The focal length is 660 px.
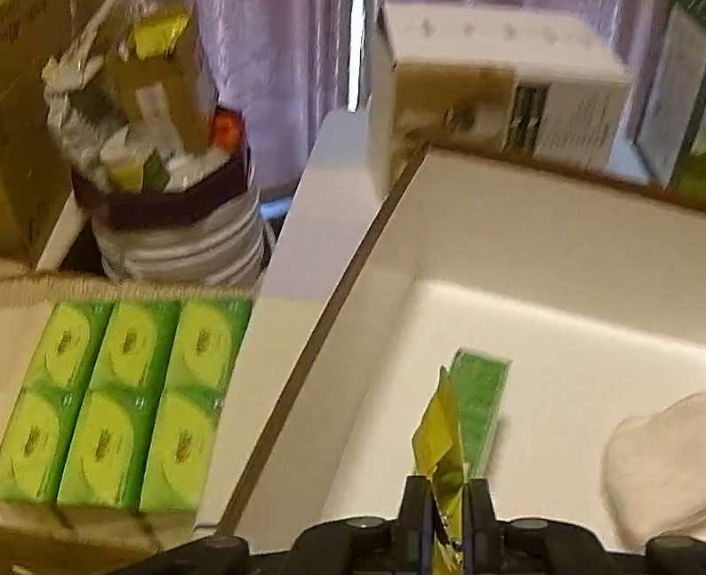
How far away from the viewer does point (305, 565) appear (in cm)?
8.5

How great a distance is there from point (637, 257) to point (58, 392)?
528mm

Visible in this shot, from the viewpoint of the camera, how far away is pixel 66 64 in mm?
852

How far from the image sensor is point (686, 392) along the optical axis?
0.377 meters

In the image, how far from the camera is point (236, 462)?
0.346m

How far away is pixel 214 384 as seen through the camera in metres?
0.605

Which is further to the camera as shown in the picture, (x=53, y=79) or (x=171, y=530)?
(x=53, y=79)

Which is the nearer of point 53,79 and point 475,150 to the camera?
point 475,150

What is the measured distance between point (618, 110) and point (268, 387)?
12.42 inches

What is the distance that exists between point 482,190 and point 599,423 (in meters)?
0.156

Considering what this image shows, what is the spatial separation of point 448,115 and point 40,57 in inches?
31.10

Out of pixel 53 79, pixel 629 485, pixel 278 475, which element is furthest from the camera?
pixel 53 79

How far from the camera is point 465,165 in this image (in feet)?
1.255

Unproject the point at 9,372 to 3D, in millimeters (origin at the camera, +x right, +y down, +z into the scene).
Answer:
(-427, 96, 733)

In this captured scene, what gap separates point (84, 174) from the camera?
3.002 feet

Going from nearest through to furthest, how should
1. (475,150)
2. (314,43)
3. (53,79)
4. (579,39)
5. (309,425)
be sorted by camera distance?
(309,425) < (475,150) < (579,39) < (53,79) < (314,43)

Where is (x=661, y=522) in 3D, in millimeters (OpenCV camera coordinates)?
(147, 114, 282)

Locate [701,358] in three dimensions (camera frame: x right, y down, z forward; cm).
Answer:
(23.2, 4.6, 39.8)

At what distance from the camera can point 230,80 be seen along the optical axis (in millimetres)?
1482

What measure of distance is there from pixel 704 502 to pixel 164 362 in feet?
1.639

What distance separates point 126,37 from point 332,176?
567 mm

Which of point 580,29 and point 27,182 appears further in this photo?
point 27,182

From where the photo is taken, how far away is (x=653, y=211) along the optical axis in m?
0.357
